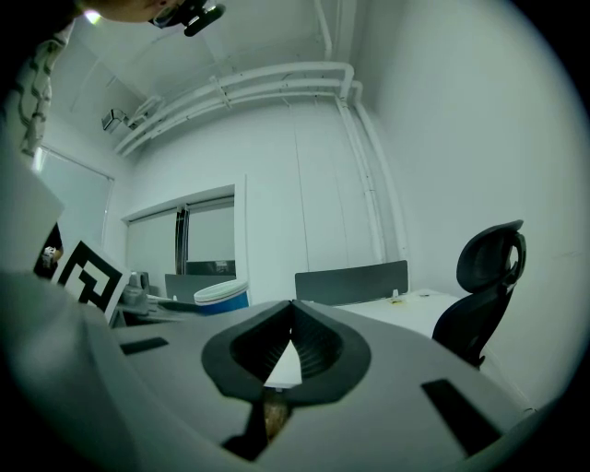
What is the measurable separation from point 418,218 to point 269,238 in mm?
1177

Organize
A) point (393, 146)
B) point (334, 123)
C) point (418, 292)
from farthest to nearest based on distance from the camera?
point (334, 123)
point (393, 146)
point (418, 292)

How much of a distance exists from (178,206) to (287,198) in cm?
127.2

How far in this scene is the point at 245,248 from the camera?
105.0 centimetres

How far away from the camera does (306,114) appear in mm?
1224

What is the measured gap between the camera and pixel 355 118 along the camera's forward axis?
3.892 ft

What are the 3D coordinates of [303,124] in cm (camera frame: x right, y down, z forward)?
(10.0, -107.5, 120.1)

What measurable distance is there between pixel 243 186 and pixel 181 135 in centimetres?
146.2

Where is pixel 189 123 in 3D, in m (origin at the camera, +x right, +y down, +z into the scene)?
(-1.454, -1.511, 1.382)

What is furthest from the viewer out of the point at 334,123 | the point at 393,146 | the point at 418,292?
the point at 334,123

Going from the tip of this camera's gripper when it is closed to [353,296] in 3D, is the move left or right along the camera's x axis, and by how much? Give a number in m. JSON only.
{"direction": "right", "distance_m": 0.401}

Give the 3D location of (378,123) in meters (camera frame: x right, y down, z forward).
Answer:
(0.895, -1.147, 1.127)

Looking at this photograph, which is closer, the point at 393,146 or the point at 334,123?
the point at 393,146

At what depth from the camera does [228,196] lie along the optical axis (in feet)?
4.317

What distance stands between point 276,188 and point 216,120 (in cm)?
133.1

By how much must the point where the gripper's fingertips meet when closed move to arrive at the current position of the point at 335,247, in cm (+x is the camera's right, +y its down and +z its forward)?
(31.2, 6.0, 90.3)

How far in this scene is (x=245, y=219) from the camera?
1088 mm

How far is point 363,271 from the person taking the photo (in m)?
0.846

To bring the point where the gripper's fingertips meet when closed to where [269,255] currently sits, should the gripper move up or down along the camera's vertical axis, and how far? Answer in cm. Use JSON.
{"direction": "down", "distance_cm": 12.4}

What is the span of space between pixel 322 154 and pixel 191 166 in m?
1.359

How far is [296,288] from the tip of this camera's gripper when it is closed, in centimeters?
83.2

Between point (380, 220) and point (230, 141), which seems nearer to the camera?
point (380, 220)

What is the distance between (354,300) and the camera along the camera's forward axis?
2.733 ft

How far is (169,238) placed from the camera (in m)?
1.278

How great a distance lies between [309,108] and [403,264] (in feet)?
5.728

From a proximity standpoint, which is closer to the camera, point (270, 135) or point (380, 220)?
point (380, 220)

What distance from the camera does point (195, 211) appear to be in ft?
4.404
